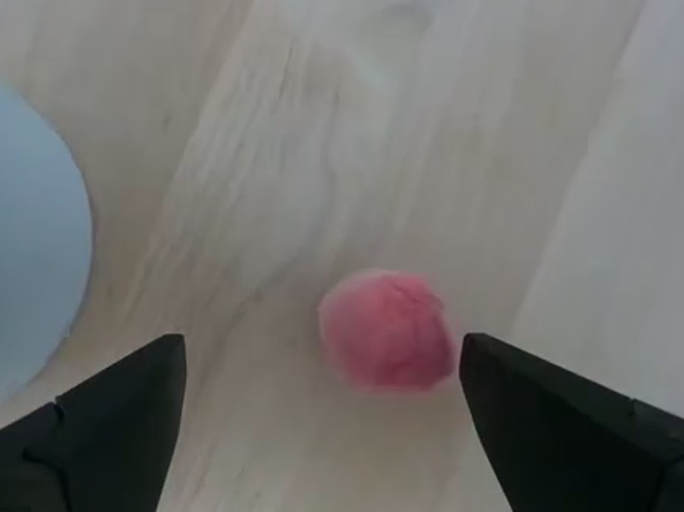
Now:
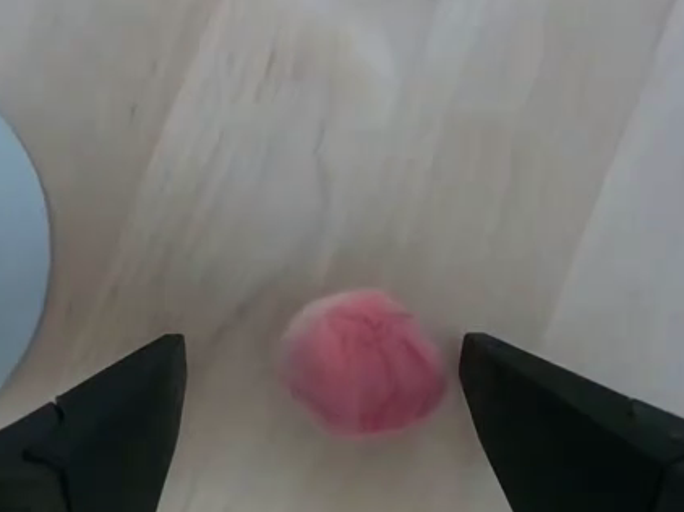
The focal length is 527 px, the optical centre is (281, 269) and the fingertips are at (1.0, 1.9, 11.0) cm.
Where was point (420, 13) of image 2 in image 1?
[412, 38]
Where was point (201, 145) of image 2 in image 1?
[224, 151]
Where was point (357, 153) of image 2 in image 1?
[359, 155]
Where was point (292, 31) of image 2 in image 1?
[303, 53]
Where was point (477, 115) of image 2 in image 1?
[460, 124]
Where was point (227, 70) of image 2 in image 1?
[248, 86]
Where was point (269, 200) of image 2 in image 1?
[284, 197]
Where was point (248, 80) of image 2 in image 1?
[265, 94]
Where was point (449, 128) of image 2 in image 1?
[437, 135]
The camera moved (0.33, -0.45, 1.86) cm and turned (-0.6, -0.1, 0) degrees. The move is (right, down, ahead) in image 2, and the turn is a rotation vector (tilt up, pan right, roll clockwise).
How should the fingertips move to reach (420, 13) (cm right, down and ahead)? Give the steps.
In image 1: (412, 38)
Lens distortion: small
Corrected for the turn = (412, 38) rotated by (0.6, 0.1, 0) degrees = (414, 31)
Disparity in y = 31 - 13 = 18 px
Pixels from centre = 31 - 269 = -238 px
Depth = (focal length * move down - pixels from centre * move ahead) / disparity = (527 * (-0.45) - (-238) * 1.86) / 18 = (-237.15 - (-442.68)) / 18 = 205.53 / 18 = 11.4 cm
Right of the camera = (x - centre x) * depth / focal length = (420 - 281) * 11.4 / 527 = 3.0 cm
Down from the camera = (y - centre y) * depth / focal length = (13 - 269) * 11.4 / 527 = -5.5 cm
From the fingertips = (right, down, depth) - fingertips = (3.0, -5.5, 11.4) - (1.0, 1.9, 11.0) = (2.0, -7.4, 0.4) cm
Between the fingers? no
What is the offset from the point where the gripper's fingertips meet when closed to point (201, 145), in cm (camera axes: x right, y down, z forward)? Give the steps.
In image 1: (224, 151)
Lens distortion: small
Corrected for the turn = (224, 151) rotated by (0.6, 0.1, 0) degrees = (225, 145)
Disparity in x = 225 - 201 = 24 px
Pixels from centre = 225 - 281 = -56 px
Depth = (focal length * move right - pixels from centre * move ahead) / disparity = (527 * 0.33 - (-56) * 1.86) / 24 = (173.91 - (-104.16)) / 24 = 278.07 / 24 = 11.6 cm
Right of the camera = (x - centre x) * depth / focal length = (201 - 281) * 11.6 / 527 = -1.8 cm
Down from the camera = (y - centre y) * depth / focal length = (145 - 269) * 11.6 / 527 = -2.7 cm
From the fingertips = (right, down, depth) - fingertips = (-1.8, -2.7, 11.6) - (1.0, 1.9, 11.0) = (-2.8, -4.6, 0.6) cm
Between the fingers? no
